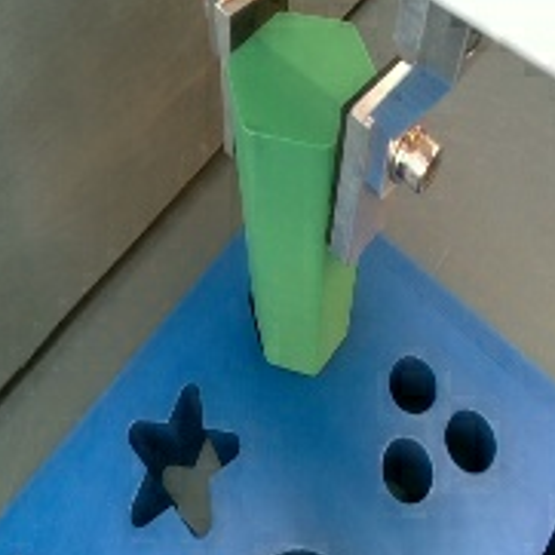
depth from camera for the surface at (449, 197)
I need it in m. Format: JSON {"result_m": 0.291}
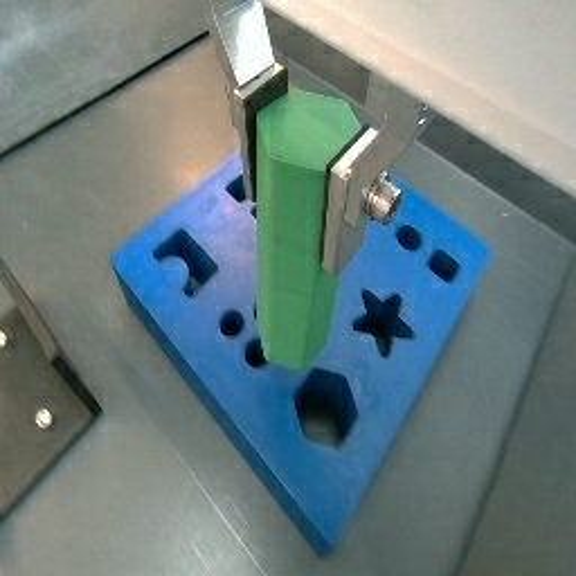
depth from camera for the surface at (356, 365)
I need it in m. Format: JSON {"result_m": 0.244}
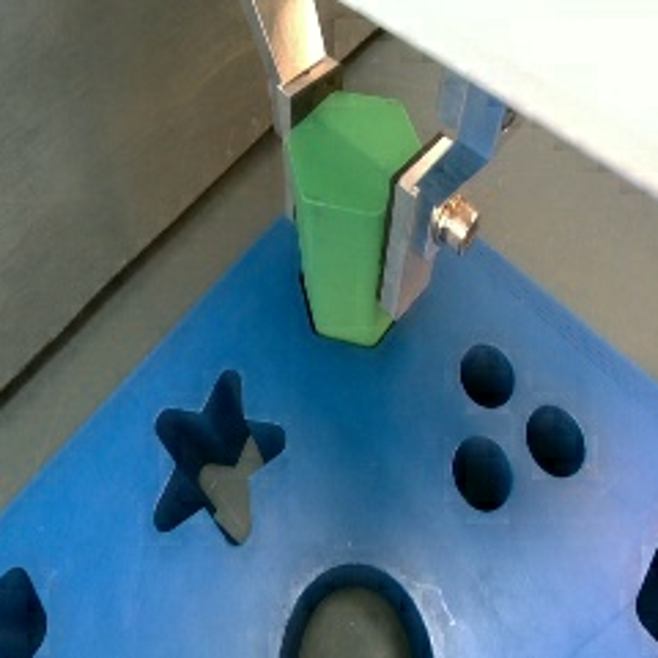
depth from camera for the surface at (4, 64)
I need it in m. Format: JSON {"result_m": 0.189}
